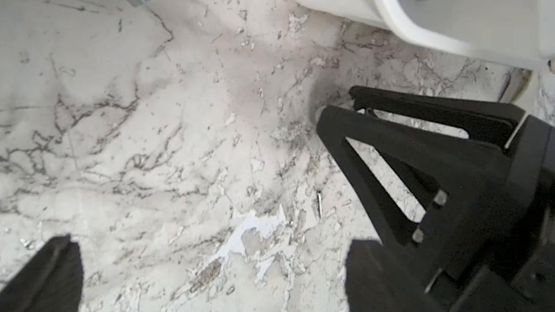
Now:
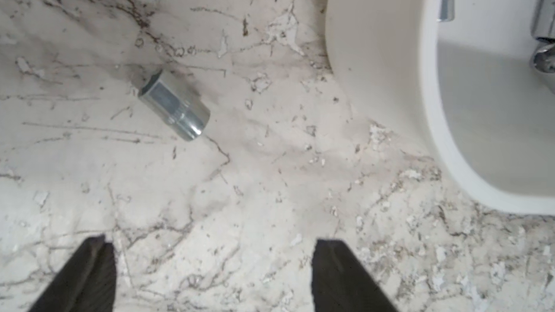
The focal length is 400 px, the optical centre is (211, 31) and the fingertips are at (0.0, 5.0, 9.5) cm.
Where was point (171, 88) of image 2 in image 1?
out of view
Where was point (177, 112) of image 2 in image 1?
out of view
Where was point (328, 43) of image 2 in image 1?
out of view
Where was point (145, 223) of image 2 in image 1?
[90, 99]
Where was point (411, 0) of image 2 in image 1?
out of view
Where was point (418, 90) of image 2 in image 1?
out of view
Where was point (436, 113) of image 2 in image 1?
out of view
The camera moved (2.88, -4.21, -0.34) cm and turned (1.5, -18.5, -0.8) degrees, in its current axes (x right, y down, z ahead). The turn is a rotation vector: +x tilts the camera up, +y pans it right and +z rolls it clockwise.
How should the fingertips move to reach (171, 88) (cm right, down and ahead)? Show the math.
In image 1: out of view, so can't triangulate
Estimated depth ≈ 14.0 cm
Right of the camera = (x − centre x) × depth ÷ focal length = (171 − 211) × 14.0 ÷ 400 = -1.4 cm
Down from the camera = (y − centre y) × depth ÷ focal length = (88 − 31) × 14.0 ÷ 400 = 2.0 cm
From the fingertips = (right, down, depth) − fingertips = (-1.4, 2.0, 14.0) − (0.0, 5.0, 9.5) = (-1.4, -3.0, 4.5) cm
If I closed now, would that point be between the fingertips? no
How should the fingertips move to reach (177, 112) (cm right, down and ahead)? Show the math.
In image 1: out of view, so can't triangulate
Estimated depth ≈ 14.0 cm
Right of the camera = (x − centre x) × depth ÷ focal length = (177 − 211) × 14.0 ÷ 400 = -1.2 cm
Down from the camera = (y − centre y) × depth ÷ focal length = (112 − 31) × 14.0 ÷ 400 = 2.8 cm
From the fingertips = (right, down, depth) − fingertips = (-1.2, 2.8, 14.0) − (0.0, 5.0, 9.5) = (-1.2, -2.2, 4.5) cm
If I closed now, would that point be between the fingertips? no
